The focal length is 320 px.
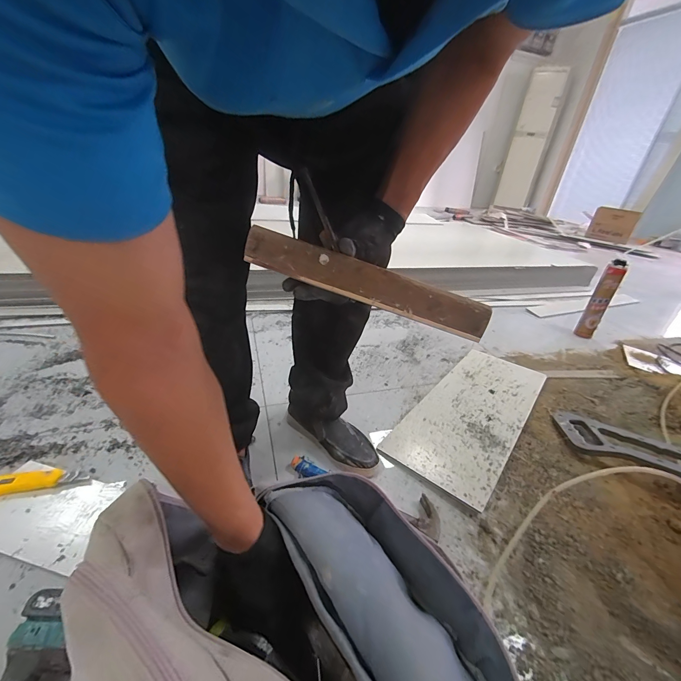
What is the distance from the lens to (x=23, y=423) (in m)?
0.669

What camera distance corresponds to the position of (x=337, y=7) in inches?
5.45

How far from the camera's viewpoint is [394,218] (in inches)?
16.89

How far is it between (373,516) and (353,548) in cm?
10.2

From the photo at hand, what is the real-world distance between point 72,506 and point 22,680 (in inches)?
9.53

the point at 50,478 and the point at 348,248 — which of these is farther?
the point at 50,478

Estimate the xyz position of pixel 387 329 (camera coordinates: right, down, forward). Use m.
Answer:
(0.173, -0.042, 1.199)

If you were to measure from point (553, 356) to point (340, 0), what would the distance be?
122.9 centimetres

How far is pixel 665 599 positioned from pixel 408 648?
0.539 metres

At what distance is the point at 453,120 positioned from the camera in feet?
1.247

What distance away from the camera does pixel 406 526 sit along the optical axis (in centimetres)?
40.1

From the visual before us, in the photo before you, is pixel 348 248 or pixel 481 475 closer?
pixel 348 248

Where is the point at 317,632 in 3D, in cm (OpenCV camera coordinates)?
(-2.7, 34.7, 38.3)

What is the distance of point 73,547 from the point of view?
18.79 inches

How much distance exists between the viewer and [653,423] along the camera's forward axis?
0.829 meters

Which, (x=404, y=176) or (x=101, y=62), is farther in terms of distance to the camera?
(x=404, y=176)

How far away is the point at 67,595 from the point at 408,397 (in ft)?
2.446

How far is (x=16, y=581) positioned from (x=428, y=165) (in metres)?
0.777

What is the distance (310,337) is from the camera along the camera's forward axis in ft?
2.112

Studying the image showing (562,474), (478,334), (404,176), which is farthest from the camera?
(562,474)

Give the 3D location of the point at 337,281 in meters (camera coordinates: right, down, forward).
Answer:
(-0.003, -0.067, 0.371)

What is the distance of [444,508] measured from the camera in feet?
1.982

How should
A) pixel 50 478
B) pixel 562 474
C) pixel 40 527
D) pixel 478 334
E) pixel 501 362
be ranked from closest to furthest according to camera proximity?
pixel 478 334 → pixel 40 527 → pixel 50 478 → pixel 562 474 → pixel 501 362
